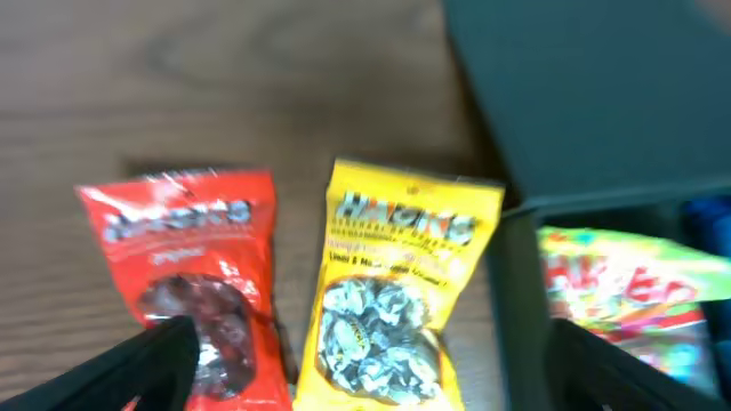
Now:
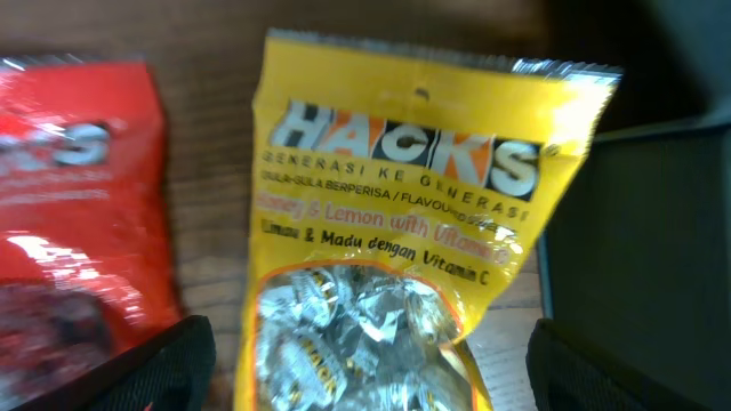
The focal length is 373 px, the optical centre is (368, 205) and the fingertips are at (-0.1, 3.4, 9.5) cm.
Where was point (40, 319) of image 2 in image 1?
[213, 297]
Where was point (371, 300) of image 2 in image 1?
[385, 299]
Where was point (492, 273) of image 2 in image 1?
[449, 283]
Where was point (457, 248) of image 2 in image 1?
[430, 269]
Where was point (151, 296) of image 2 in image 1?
[263, 296]
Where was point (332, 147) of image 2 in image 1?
[368, 217]
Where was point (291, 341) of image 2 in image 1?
[340, 322]
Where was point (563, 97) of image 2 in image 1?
[482, 194]
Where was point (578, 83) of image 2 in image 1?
[488, 188]
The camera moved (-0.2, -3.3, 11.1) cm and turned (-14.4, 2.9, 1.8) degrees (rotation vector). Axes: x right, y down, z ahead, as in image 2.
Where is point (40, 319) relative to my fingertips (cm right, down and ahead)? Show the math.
Same point in image 1: (213, 297)
Lens distortion: small
With the camera's turn undone = (213, 297) rotated by (14.4, -2.9, -1.8) degrees = (197, 207)
Parallax in x = 197 - 40 = 157 px
Pixels from centre = 197 - 368 = -171 px
Depth = (focal length * move right - pixels from centre * move ahead) / parallax = (373 * (-0.2) - (-171) * 11.1) / 157 = (-74.6 - (-1898.1)) / 157 = 1823.5 / 157 = 11.6 cm
Right of the camera ≈ -10.4 cm
Down from the camera ≈ 3.6 cm
Offset = (right, down, depth) - fingertips = (-10.4, 3.6, 11.6) - (-0.1, 3.4, 9.5) = (-10.3, 0.2, 2.1) cm
Between the fingers? no
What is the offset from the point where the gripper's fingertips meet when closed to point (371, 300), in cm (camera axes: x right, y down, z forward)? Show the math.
Same point in image 1: (385, 299)
Lens distortion: small
With the camera's turn undone = (385, 299) rotated by (14.4, -2.9, -1.8) degrees = (367, 203)
Parallax in y = 203 - 300 = -97 px
Pixels from centre = 203 - 205 = -2 px
Depth = (focal length * move down - pixels from centre * move ahead) / parallax = (373 * (-3.3) - (-2) * 11.1) / (-97) = (-1230.9 - (-22.2)) / (-97) = -1208.7 / (-97) = 12.5 cm
Right of the camera = (x - centre x) * depth / focal length = (371 - 368) * 12.5 / 373 = 0.1 cm
Down from the camera = (y - centre y) * depth / focal length = (300 - 205) * 12.5 / 373 = 3.2 cm
Offset = (right, down, depth) - fingertips = (0.1, 3.2, 12.5) - (-0.1, 3.4, 9.5) = (0.2, -0.2, 3.0) cm
Between the fingers? no
